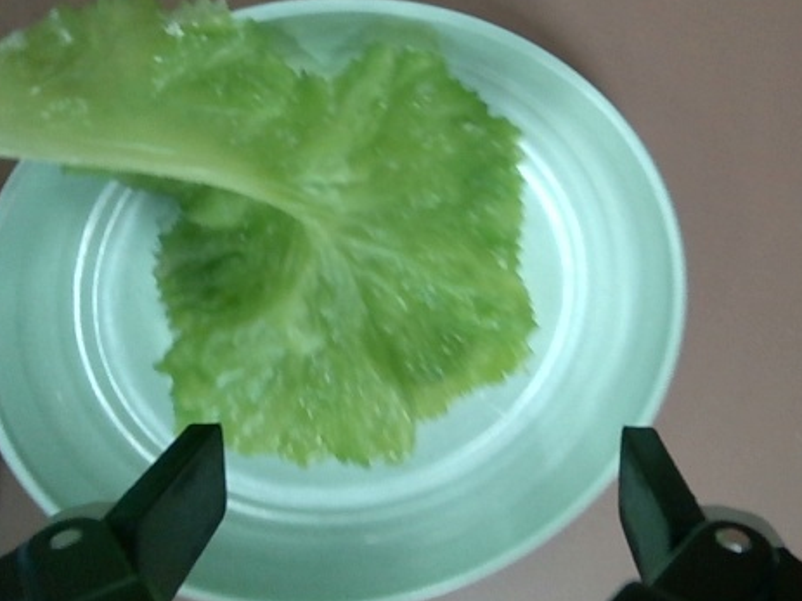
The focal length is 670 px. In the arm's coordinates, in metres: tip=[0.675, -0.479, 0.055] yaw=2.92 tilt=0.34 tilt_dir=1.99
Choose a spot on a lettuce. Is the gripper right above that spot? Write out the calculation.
Lettuce: pixel (338, 264)
Going straight down, the gripper lands at: (400, 366)
Offset right in the image ≈ -0.015 m
Offset up in the image ≈ 0.037 m
Image right, in the arm's axes = (cos(yaw), sin(yaw)) = (cos(2.92), sin(2.92)) = (-0.976, 0.220)
Image up, in the arm's axes = (-sin(yaw), cos(yaw)) = (-0.220, -0.976)
Move = offset right × image right + offset up × image up = -0.015 × (-0.976, 0.220) + 0.037 × (-0.220, -0.976) = (0.006, -0.039) m
Target = tip + move = (0.675, -0.479) + (0.006, -0.039) = (0.681, -0.518) m
Length of the move = √(0.006² + (-0.039)²) = 0.039 m
Lined up (within 0.02 m)? 0.039 ≥ 0.02, so no
